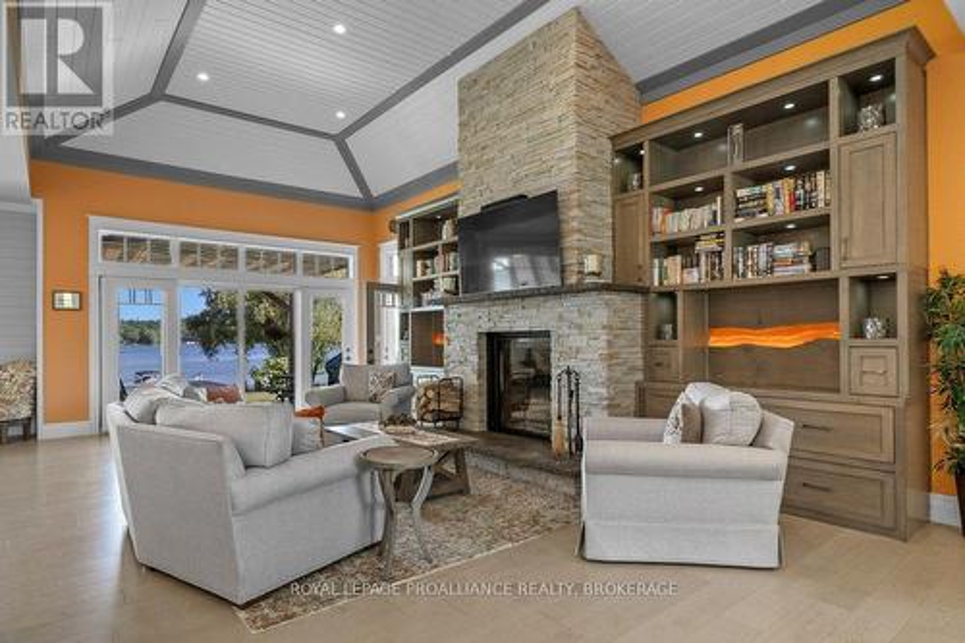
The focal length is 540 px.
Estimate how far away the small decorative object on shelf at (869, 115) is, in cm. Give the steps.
Edge pixels: (871, 103), (871, 129)
True span ≈ 18.3 cm
Span in the image = 129 - 103 = 26 px
Depth = focal length · true span / span in the image = 540 · 18.3 / 26 = 380.1 cm
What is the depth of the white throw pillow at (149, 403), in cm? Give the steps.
Edge pixels: (126, 398), (180, 398)
True span ≈ 32.7 cm
Span in the image = 180 - 126 = 54 px
Depth = focal length · true span / span in the image = 540 · 32.7 / 54 = 327.0 cm
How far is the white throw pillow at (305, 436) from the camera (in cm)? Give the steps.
Edge pixels: (307, 417), (307, 453)
True span ≈ 19.4 cm
Span in the image = 453 - 417 = 36 px
Depth = focal length · true span / span in the image = 540 · 19.4 / 36 = 291.0 cm
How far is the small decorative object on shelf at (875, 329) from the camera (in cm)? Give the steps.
Edge pixels: (861, 328), (892, 328)
True span ≈ 20.5 cm
Span in the image = 892 - 861 = 31 px
Depth = focal length · true span / span in the image = 540 · 20.5 / 31 = 357.1 cm
